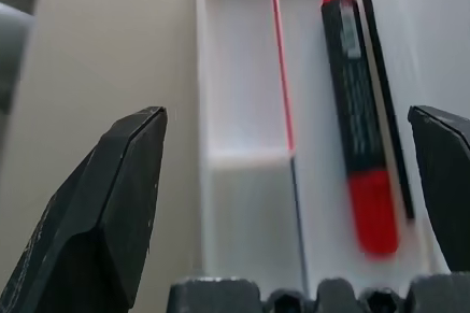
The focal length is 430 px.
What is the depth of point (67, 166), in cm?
18.5
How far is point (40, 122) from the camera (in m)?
0.19
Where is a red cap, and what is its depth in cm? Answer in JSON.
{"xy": [370, 186], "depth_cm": 17.6}
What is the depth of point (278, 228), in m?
0.18
